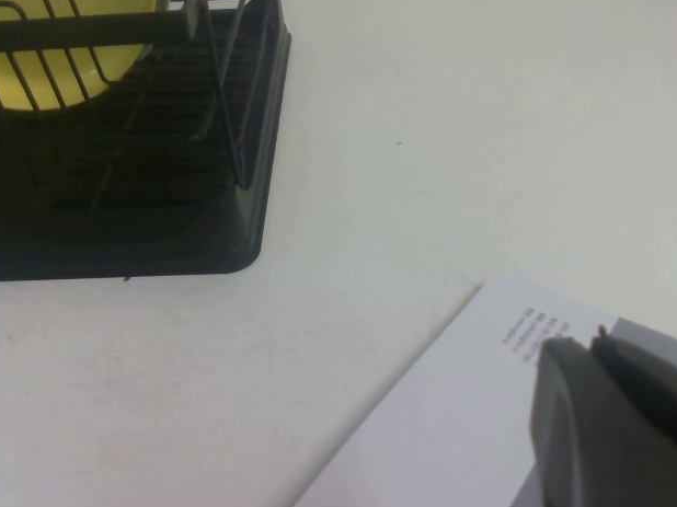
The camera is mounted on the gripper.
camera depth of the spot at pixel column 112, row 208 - 13.1 inches
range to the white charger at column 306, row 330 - Can't see any white charger
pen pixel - No pen in view
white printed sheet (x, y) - column 471, row 427
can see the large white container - False
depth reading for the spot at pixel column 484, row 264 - 13.0 inches
